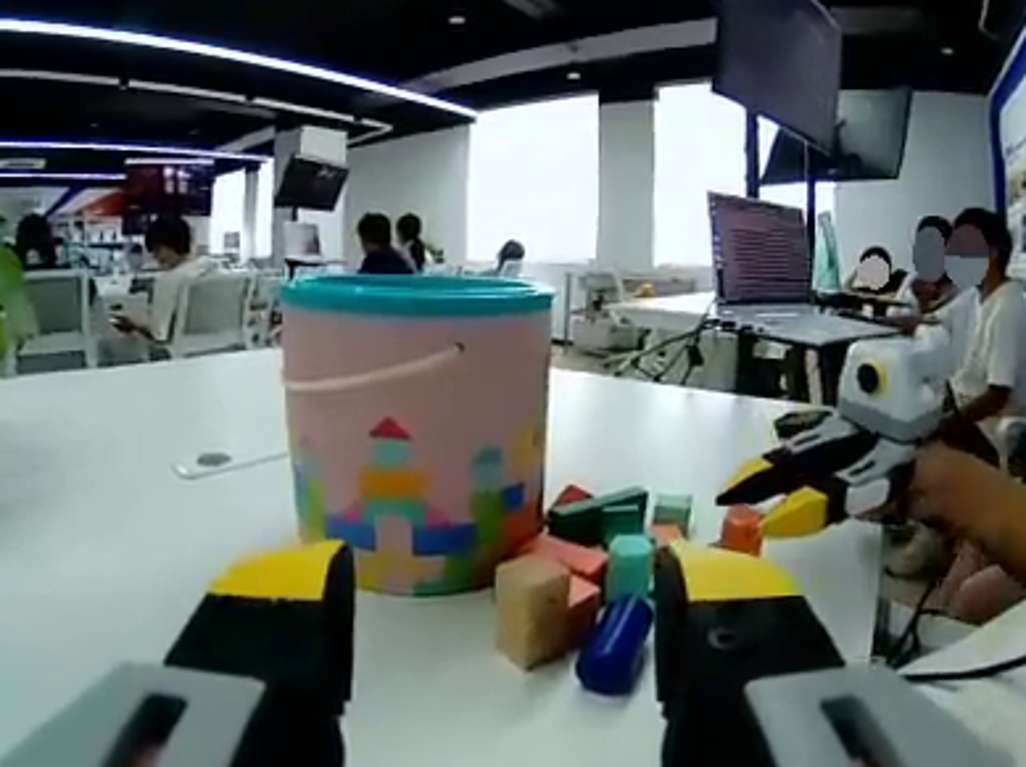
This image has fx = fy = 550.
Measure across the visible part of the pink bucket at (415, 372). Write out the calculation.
Real size ~ 17.3 cm
Edge pixels: (288, 434), (544, 434)
Size in pixels = 544 - 288 = 256 px
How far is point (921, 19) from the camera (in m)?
2.641
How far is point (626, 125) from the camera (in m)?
4.904
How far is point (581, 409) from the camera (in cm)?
79.9
